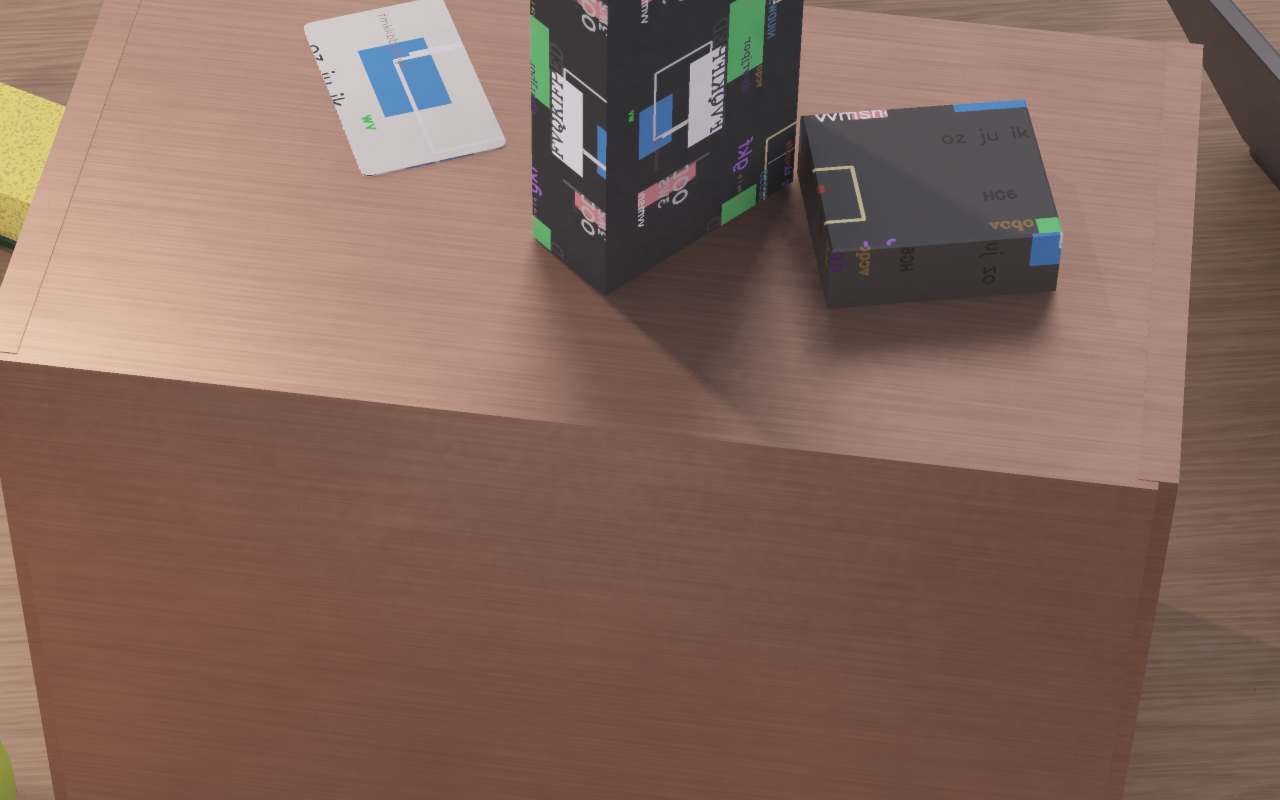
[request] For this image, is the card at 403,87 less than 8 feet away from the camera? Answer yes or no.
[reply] yes
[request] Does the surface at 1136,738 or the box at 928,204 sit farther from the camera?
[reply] surface at 1136,738
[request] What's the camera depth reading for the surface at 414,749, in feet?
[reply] 4.6
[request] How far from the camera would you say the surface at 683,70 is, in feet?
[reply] 4.1
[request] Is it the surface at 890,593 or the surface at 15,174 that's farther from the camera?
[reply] surface at 15,174
